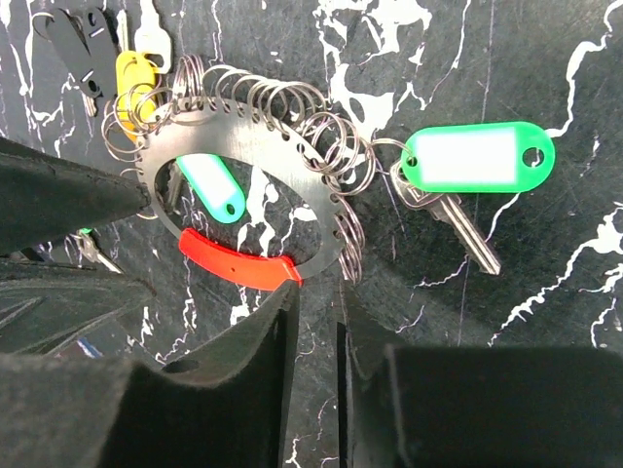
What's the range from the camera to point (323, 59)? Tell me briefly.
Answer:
Its depth is about 15.8 centimetres.
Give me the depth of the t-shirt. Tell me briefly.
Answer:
I can't see the t-shirt here.
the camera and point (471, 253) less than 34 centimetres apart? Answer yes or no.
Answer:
Yes.
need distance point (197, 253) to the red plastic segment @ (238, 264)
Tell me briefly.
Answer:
3.0 centimetres
